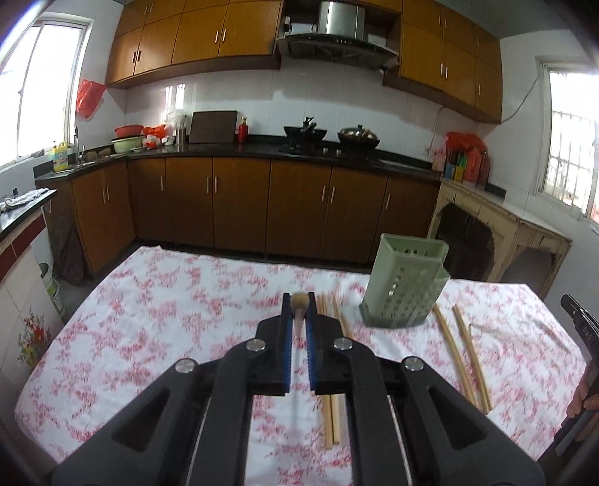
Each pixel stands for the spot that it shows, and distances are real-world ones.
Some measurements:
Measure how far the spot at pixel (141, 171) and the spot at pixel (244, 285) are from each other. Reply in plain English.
Straight line: 1.54 m.

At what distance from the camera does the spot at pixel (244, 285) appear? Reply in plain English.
Its depth is about 0.42 m.

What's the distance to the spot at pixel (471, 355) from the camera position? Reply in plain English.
Roughly 0.28 m from the viewpoint.

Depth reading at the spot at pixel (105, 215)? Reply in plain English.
1.17 m from the camera.

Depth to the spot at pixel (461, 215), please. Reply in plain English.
Depth: 1.44 m.

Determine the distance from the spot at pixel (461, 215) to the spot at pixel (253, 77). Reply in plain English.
About 2.03 m, straight-line.

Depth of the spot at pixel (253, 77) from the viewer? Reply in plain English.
Maybe 1.56 m.

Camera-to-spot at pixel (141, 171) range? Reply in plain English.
Approximately 1.35 m.

